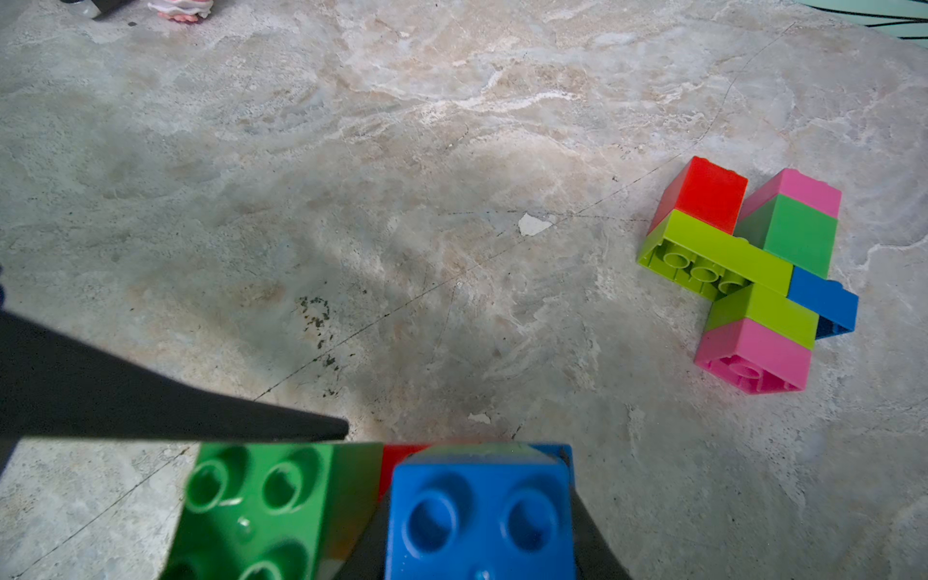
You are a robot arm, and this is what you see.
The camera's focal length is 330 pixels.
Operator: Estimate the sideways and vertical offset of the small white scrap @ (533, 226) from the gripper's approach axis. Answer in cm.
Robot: 3.8 cm to the right / 2.6 cm up
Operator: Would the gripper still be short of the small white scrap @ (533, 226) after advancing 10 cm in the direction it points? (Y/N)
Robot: Y
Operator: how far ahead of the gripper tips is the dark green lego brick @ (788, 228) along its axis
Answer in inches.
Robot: 4.6 in
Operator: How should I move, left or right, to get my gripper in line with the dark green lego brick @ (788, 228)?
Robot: right
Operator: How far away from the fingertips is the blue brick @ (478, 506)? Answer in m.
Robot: 0.041 m
